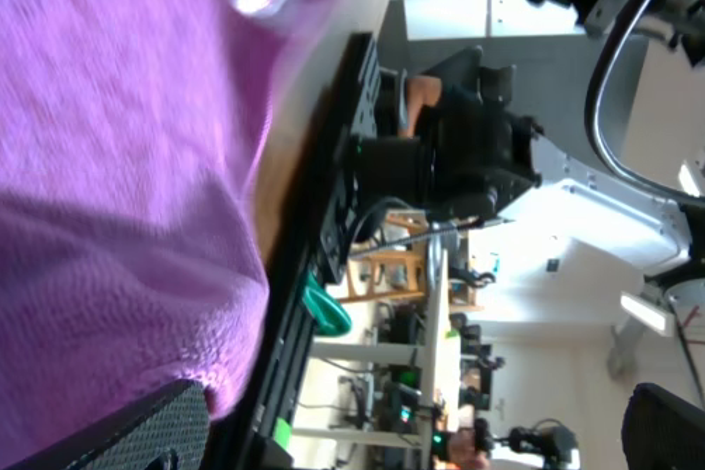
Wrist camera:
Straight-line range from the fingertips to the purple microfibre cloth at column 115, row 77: 16.3 centimeters.
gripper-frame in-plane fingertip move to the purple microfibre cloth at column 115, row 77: 11.0 centimeters left; 5.3 centimeters up.
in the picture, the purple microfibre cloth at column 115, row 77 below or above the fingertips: Above.
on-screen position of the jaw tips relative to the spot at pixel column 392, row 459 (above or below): Above.
